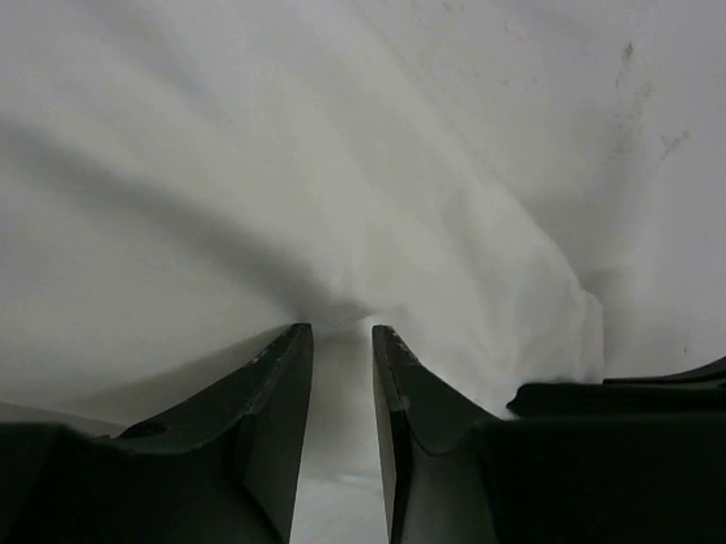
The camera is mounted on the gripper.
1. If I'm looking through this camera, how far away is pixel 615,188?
27.4 centimeters
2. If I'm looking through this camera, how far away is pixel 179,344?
12.8 centimeters
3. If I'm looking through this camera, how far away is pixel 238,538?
7.0 centimeters
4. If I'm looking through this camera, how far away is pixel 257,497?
8.1 centimeters
